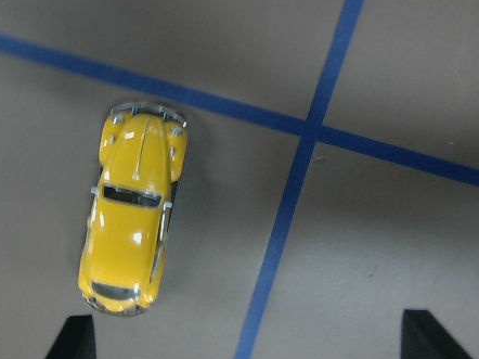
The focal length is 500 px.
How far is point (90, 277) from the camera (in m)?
0.271
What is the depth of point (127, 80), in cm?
28.9
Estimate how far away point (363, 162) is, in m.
0.302
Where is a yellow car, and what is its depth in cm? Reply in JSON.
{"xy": [142, 150], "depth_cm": 27.1}
